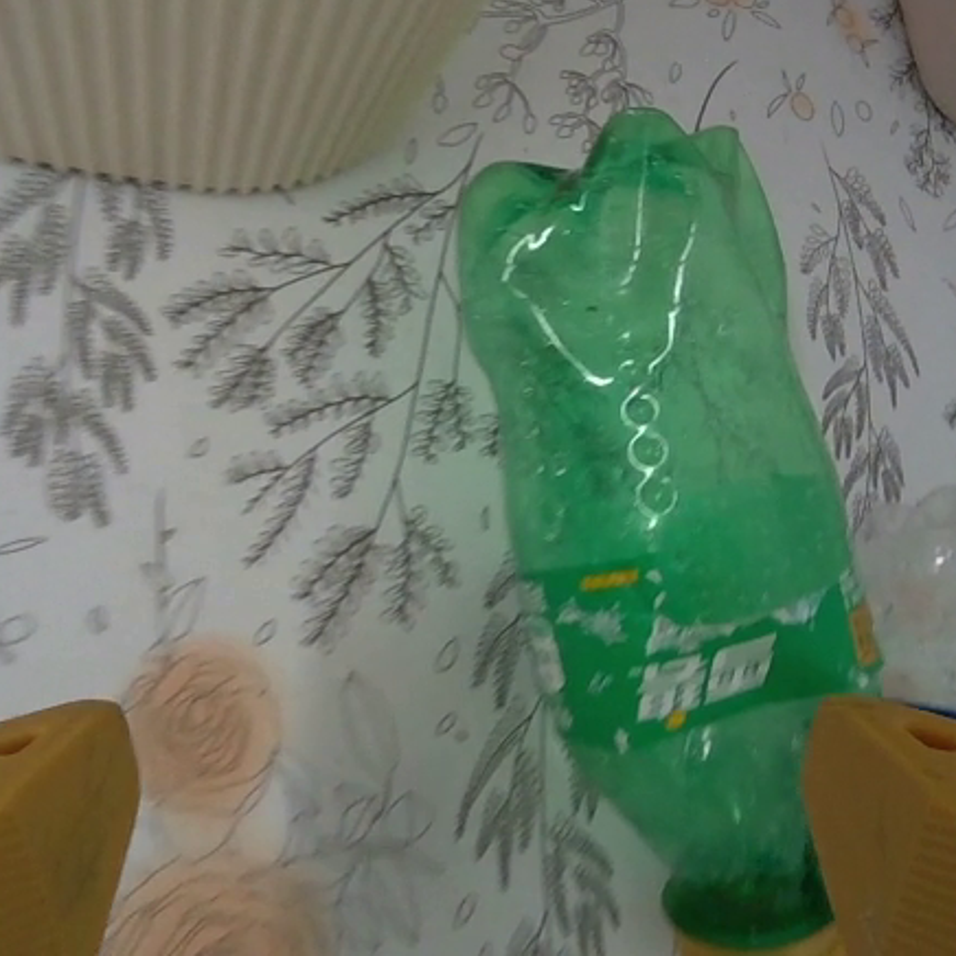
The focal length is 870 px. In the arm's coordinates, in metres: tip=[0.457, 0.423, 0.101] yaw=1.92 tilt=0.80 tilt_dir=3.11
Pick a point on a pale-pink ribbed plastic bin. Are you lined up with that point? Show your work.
Pale-pink ribbed plastic bin: pixel (215, 47)
Where the gripper would land, going straight down: (323, 709)
Gap right in the image ≈ -0.032 m
Gap up in the image ≈ 0.097 m
Image right, in the arm's axes = (cos(yaw), sin(yaw)) = (cos(1.92), sin(1.92)) = (-0.342, 0.940)
Image up, in the arm's axes = (-sin(yaw), cos(yaw)) = (-0.940, -0.342)
Move = gap right × image right + gap up × image up = -0.032 × (-0.342, 0.940) + 0.097 × (-0.940, -0.342) = (-0.080, -0.063) m
New position = tip + move = (0.457, 0.423) + (-0.080, -0.063) = (0.377, 0.360) m
Distance to move = √((-0.080)² + (-0.063)²) = 0.102 m
Lined up (within 0.02 m)? 0.102 ≥ 0.02, so no
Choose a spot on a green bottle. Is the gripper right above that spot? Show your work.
Green bottle: pixel (674, 505)
Where the gripper would land, going straight down: (323, 709)
Gap right in the image ≈ 0.043 m
Gap up in the image ≈ 0.032 m
Image right, in the arm's axes = (cos(yaw), sin(yaw)) = (cos(1.92), sin(1.92)) = (-0.342, 0.940)
Image up, in the arm's axes = (-sin(yaw), cos(yaw)) = (-0.940, -0.342)
Move = gap right × image right + gap up × image up = 0.043 × (-0.342, 0.940) + 0.032 × (-0.940, -0.342) = (-0.045, 0.029) m
New position = tip + move = (0.457, 0.423) + (-0.045, 0.029) = (0.412, 0.452) m
Distance to move = √((-0.045)² + 0.029²) = 0.054 m
Lined up (within 0.02 m)? 0.054 ≥ 0.02, so no
